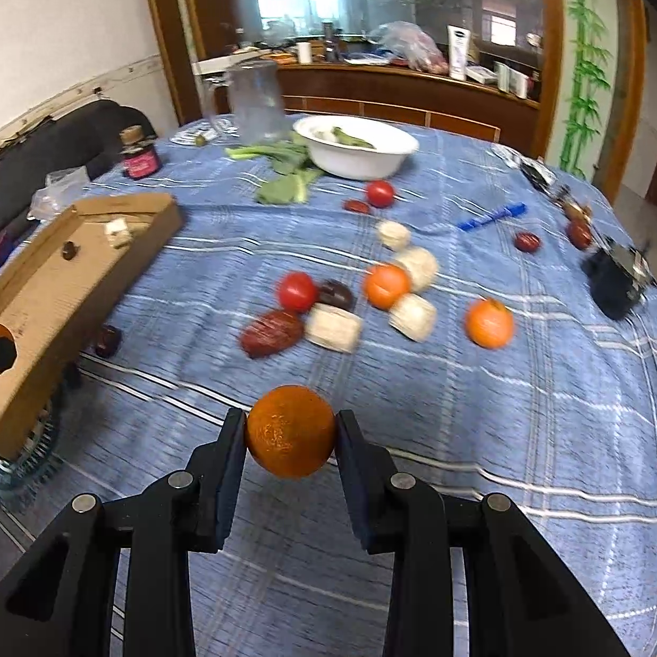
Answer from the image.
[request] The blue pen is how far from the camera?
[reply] 0.300m
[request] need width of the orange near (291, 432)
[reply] 0.029m
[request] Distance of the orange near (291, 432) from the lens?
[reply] 0.099m
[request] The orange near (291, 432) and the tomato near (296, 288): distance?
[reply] 0.138m
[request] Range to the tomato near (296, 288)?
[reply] 0.223m
